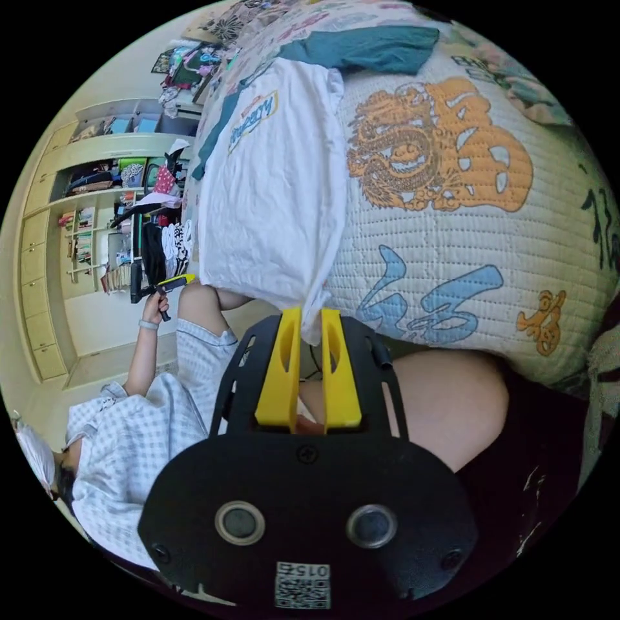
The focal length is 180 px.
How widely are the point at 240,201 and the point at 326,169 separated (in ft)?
0.634

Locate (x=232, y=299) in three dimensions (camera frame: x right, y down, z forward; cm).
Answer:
(-27.4, -5.4, 59.8)

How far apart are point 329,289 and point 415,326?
99 millimetres

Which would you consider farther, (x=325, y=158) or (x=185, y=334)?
(x=185, y=334)

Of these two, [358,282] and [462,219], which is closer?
[462,219]

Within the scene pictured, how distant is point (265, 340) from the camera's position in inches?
3.62

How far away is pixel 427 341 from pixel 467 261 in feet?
0.266

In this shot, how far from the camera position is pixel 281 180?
20.1 centimetres

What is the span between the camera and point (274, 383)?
7.1cm

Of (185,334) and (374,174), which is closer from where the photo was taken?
(374,174)

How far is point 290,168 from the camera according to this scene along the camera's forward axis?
18.7cm

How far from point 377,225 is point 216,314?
50.9cm

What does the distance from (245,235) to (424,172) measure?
27.0cm

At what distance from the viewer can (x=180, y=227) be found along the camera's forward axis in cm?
55.5

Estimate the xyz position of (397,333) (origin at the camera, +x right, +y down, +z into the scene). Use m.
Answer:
(0.088, 0.019, 0.172)

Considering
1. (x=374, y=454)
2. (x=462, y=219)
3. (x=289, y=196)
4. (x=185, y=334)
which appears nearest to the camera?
(x=374, y=454)

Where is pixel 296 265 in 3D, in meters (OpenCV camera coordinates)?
(-0.018, -0.060, 0.214)

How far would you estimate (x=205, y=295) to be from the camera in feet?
1.708

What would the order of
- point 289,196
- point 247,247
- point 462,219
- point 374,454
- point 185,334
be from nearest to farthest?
1. point 374,454
2. point 462,219
3. point 289,196
4. point 247,247
5. point 185,334

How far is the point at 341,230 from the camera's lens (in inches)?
6.65

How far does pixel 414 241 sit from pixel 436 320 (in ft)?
0.217

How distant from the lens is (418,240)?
4.81 inches

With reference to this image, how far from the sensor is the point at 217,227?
37.0 centimetres
